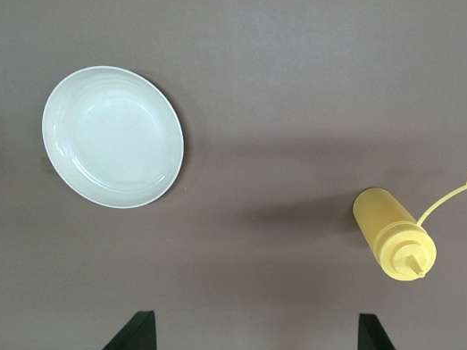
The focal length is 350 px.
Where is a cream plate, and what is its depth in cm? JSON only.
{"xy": [112, 134], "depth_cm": 49.9}
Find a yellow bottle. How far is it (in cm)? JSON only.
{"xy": [402, 247], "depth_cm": 36.0}
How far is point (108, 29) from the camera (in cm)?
46.3
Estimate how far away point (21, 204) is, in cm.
53.8
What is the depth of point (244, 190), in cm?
52.5
